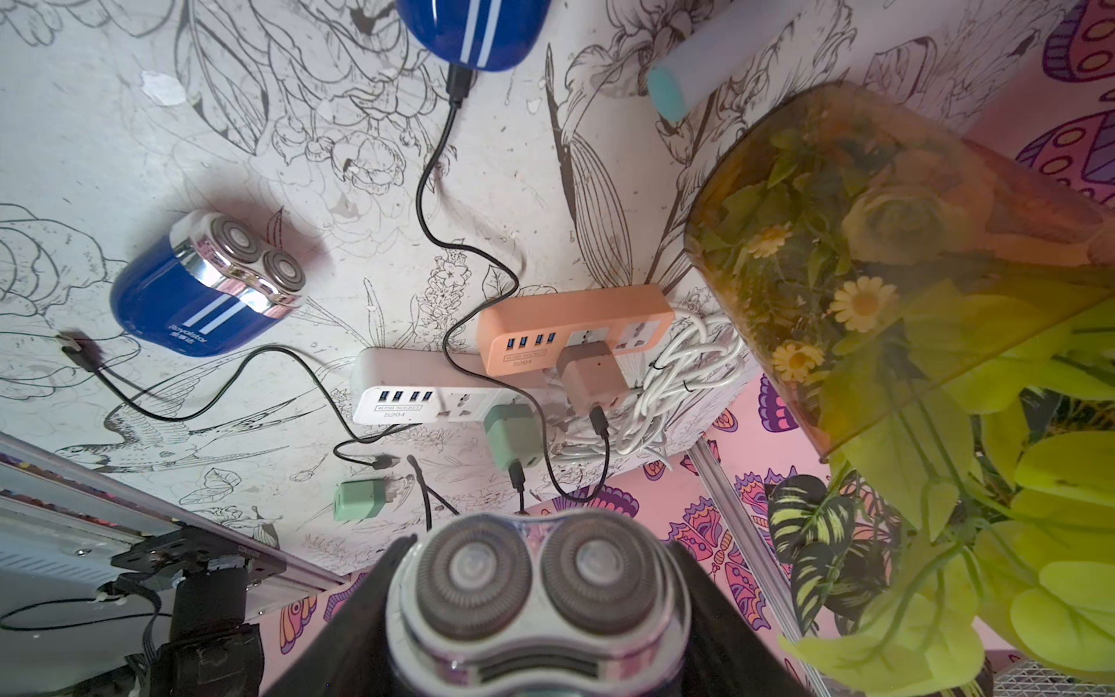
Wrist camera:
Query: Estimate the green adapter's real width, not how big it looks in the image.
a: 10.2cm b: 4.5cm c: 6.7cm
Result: b
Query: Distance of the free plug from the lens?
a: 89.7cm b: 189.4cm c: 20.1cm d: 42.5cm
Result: c
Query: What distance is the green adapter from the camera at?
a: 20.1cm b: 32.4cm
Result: b
